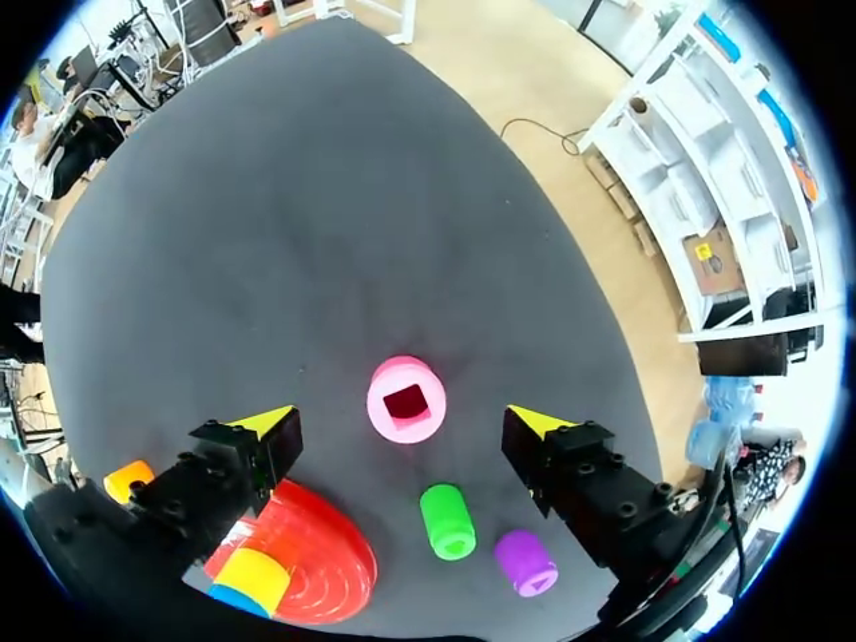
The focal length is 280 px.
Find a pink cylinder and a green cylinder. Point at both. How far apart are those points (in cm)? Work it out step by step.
Pink cylinder: at (405, 400), depth ≈ 11.9 cm
Green cylinder: at (447, 518), depth ≈ 12.5 cm
Gap across the image ≈ 7.8 cm
Depth gap = 12.5 − 11.9 = 0.6 cm
Total distance = √(gap across the image² + depth gap²) = √(7.8² + 0.6²) = 7.8 cm
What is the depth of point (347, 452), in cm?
16.2
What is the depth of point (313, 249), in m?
0.176
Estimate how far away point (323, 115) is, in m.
0.190
